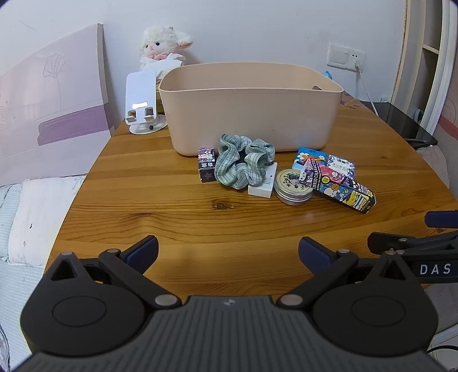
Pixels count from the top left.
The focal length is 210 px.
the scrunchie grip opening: 6 cm.
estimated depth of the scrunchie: 27 cm.
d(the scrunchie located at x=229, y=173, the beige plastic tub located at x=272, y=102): 12 cm.
